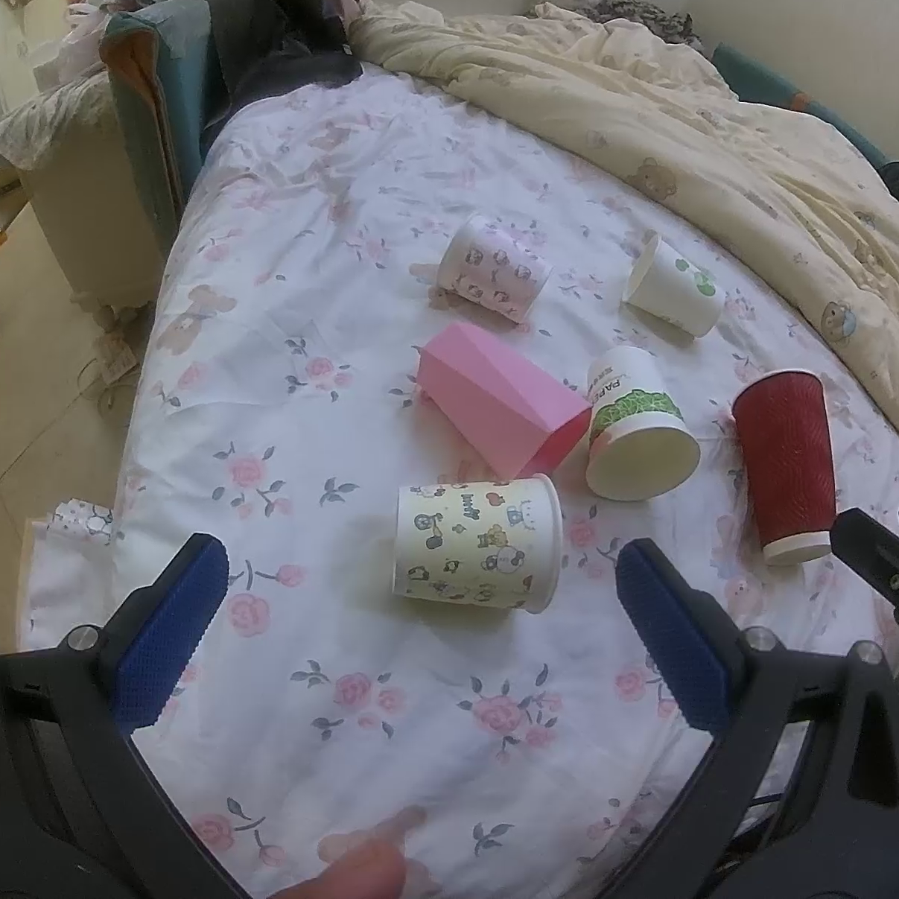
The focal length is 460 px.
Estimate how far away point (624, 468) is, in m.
0.25
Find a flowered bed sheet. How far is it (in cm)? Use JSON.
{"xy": [342, 713], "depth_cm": 17.8}
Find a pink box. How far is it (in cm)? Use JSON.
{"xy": [504, 395], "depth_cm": 23.7}
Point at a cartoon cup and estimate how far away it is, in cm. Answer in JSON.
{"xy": [477, 546], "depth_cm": 18.6}
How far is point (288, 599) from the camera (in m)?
0.20
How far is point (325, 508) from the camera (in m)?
0.24
